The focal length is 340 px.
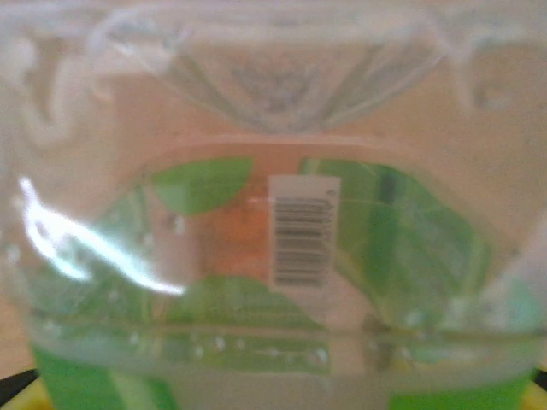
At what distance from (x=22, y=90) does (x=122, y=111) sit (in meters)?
0.112

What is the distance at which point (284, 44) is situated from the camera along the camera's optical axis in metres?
0.337

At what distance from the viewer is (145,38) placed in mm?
348

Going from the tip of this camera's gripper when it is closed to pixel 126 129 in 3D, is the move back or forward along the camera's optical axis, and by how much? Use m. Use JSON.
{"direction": "forward", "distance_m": 0.227}

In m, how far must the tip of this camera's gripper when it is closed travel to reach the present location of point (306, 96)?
0.275

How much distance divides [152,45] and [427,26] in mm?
279

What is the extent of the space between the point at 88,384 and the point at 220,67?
329 millimetres

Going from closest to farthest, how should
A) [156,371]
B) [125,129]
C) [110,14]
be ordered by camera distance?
[156,371] → [125,129] → [110,14]

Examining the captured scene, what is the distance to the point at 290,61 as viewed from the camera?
0.334m

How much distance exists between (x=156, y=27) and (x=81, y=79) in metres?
0.094

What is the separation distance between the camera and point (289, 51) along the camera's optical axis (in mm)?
336

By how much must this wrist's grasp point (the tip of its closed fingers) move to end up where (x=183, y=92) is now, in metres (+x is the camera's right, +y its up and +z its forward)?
(-0.087, 0.148, 0.240)

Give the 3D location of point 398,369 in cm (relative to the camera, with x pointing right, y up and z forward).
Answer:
(2.4, -3.0, 6.2)

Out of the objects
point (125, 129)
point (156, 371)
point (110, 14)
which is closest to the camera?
point (156, 371)

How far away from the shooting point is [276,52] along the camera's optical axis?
13.26 inches

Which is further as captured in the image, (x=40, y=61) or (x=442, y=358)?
(x=40, y=61)

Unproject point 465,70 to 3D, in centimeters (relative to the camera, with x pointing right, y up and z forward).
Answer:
(19.2, 13.3, 32.6)

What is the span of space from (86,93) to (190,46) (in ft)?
0.375

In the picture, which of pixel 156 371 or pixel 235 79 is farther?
pixel 235 79

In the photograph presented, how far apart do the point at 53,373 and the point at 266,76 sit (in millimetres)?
320

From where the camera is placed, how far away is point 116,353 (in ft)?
0.234

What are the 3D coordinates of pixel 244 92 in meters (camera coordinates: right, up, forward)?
(-0.025, 0.113, 0.334)

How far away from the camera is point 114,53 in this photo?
34.3 cm

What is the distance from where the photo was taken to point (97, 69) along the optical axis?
0.339 metres

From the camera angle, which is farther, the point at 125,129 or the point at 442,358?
the point at 125,129

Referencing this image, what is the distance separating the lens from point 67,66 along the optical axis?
1.118ft

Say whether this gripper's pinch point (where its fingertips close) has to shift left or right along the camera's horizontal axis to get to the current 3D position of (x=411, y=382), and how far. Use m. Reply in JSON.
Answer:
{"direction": "right", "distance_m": 0.023}
